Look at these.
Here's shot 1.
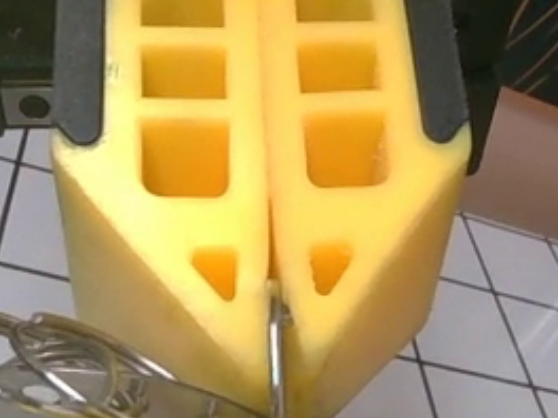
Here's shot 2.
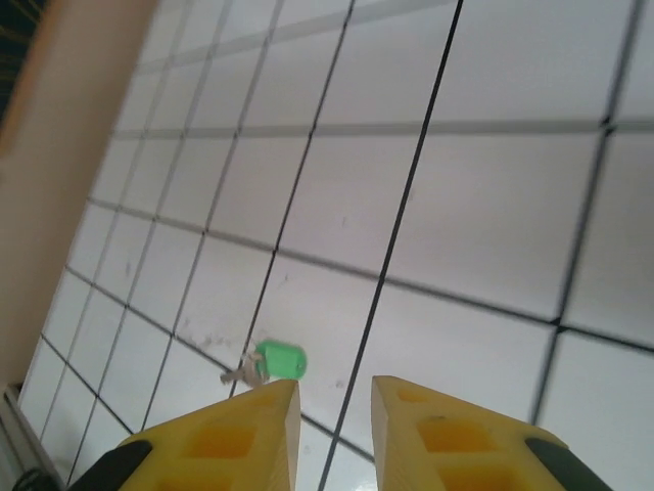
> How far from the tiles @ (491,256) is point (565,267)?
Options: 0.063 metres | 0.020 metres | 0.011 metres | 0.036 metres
0.036 metres
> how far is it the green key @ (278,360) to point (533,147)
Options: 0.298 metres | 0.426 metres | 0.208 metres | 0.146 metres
0.208 metres
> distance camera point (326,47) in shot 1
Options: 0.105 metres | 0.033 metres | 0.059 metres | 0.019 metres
0.105 metres
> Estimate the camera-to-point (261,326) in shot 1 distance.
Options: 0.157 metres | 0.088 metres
0.088 metres
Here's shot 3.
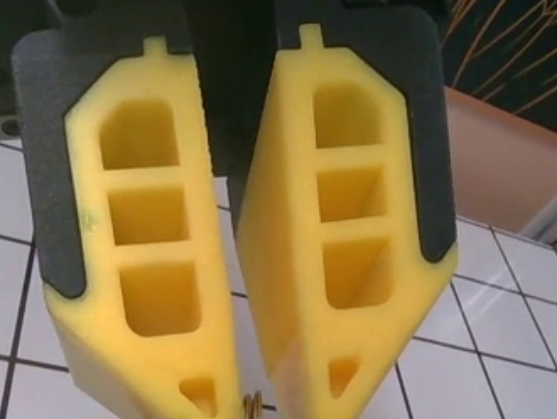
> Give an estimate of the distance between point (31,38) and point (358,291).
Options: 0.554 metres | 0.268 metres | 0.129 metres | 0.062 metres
0.062 metres
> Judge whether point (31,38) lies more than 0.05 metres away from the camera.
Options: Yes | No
Yes
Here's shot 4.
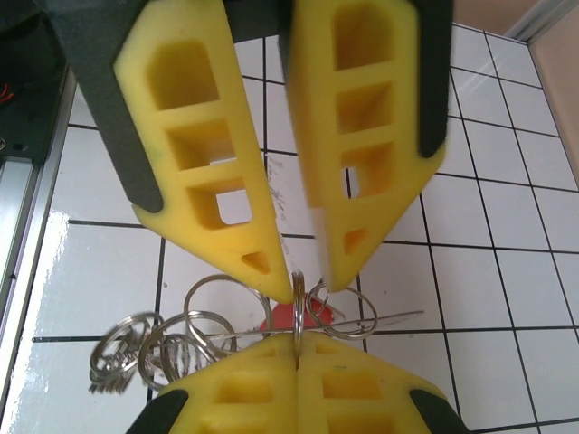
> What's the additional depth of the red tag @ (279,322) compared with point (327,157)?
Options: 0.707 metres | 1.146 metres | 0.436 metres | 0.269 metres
0.269 metres
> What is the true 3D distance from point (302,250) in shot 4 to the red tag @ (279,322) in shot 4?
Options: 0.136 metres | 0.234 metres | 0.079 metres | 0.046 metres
0.079 metres
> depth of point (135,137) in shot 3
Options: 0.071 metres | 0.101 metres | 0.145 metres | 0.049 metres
0.101 metres
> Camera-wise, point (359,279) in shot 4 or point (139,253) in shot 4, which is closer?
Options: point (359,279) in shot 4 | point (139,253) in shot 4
point (139,253) in shot 4
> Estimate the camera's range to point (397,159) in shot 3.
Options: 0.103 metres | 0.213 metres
0.103 metres
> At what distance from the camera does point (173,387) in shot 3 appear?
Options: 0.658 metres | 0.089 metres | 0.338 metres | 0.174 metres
0.089 metres
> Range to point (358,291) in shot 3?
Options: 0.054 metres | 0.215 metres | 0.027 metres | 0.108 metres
0.108 metres
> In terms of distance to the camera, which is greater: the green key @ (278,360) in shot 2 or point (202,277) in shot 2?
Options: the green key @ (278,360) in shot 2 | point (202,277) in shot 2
point (202,277) in shot 2
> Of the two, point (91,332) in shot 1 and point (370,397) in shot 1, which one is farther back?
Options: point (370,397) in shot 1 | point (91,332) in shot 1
point (370,397) in shot 1
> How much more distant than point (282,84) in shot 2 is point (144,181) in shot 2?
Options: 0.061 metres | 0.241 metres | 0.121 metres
0.121 metres
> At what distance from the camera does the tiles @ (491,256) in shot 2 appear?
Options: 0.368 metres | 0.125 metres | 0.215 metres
0.215 metres
